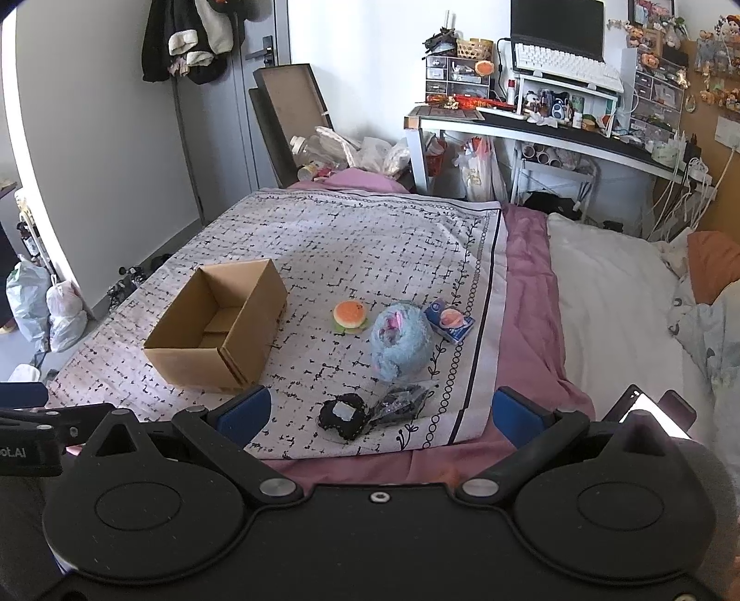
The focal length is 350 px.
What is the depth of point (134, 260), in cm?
146.7
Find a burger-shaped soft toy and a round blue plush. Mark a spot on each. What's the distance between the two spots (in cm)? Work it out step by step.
Burger-shaped soft toy: pixel (350, 315), depth ~ 51.2 cm
Round blue plush: pixel (400, 340), depth ~ 43.8 cm
Offset in the image plane ~ 7.5 cm
Depth offset = 51.2 - 43.8 = 7.4 cm
Straight-line distance = sqrt(offset in the image plane**2 + depth offset**2) = sqrt(7.5**2 + 7.4**2) = 10.5 cm
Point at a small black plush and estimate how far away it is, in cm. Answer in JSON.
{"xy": [343, 416], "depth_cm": 39.1}
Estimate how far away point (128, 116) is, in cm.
115.7
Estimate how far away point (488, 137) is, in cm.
106.0
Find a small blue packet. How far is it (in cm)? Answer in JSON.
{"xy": [450, 321], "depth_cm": 51.5}
